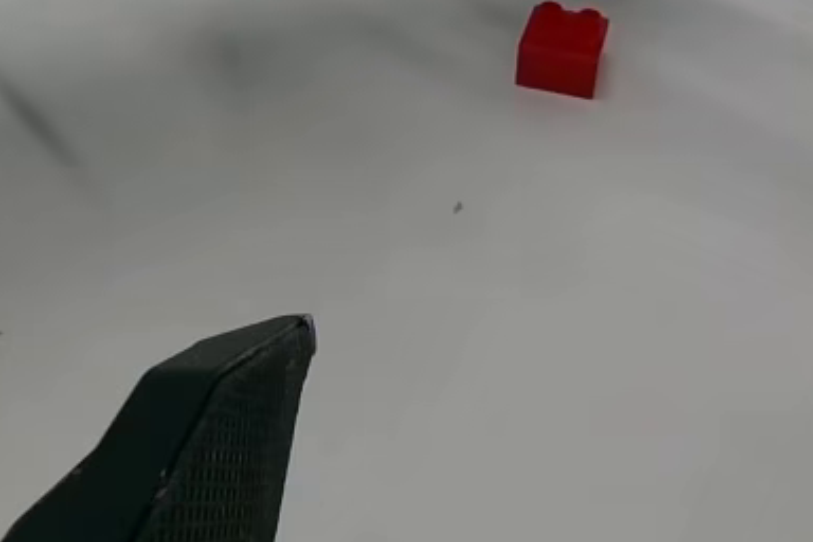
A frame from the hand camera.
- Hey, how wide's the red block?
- roughly 3 cm
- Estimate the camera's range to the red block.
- roughly 31 cm
